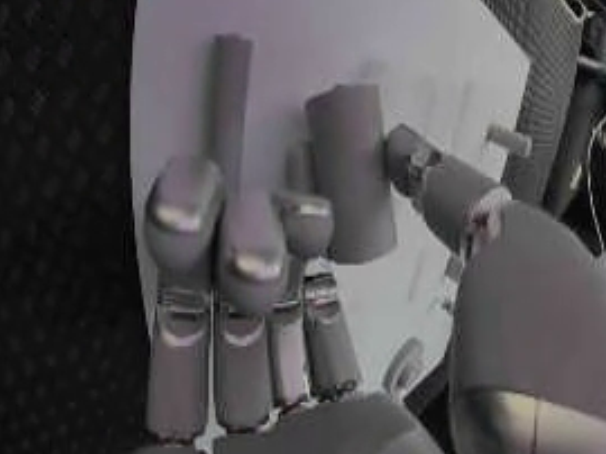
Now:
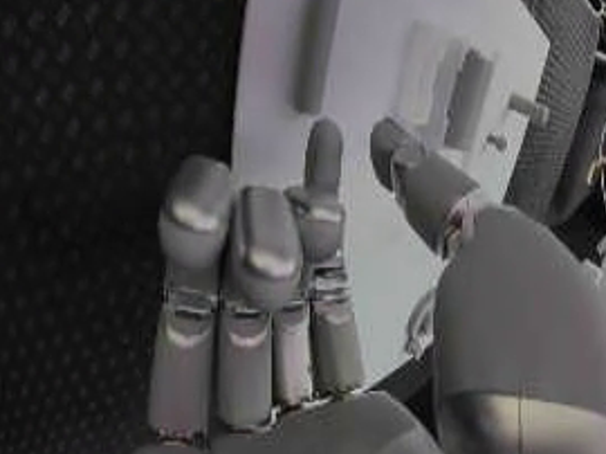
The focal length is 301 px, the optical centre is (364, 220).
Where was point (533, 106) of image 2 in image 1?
[513, 137]
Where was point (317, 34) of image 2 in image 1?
[226, 99]
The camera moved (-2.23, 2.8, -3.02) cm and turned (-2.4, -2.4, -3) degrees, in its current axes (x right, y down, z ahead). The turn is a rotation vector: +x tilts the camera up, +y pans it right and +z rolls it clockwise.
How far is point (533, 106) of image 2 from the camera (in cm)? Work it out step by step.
Match in image 1: (513, 137)
Lens distortion: too large to triangulate
Depth ≈ 27.9 cm
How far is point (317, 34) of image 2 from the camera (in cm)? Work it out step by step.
Match in image 1: (226, 99)
Lens distortion: too large to triangulate
Depth ≈ 13.2 cm
